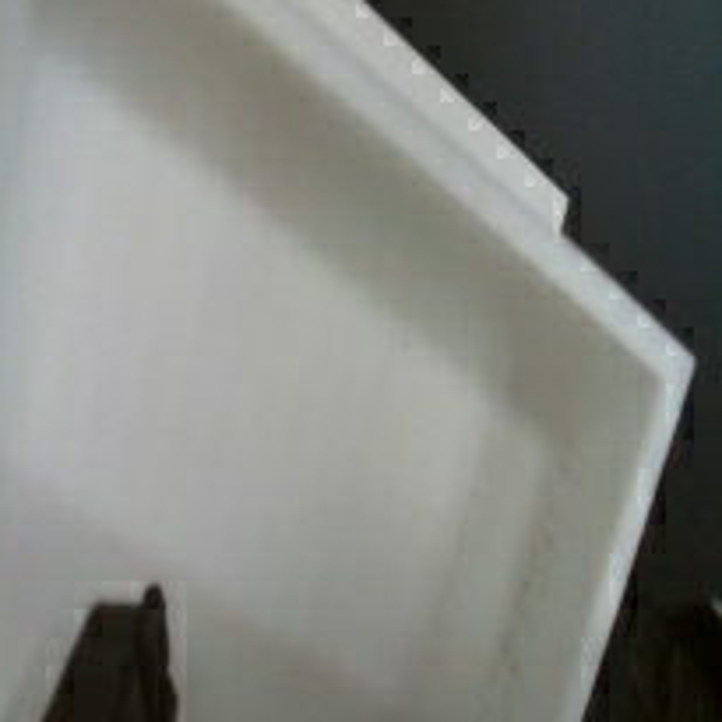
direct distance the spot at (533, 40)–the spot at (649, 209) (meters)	0.06
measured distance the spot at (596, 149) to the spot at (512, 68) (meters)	0.04
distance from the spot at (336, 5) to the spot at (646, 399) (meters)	0.11
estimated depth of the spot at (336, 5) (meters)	0.17
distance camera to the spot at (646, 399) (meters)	0.10
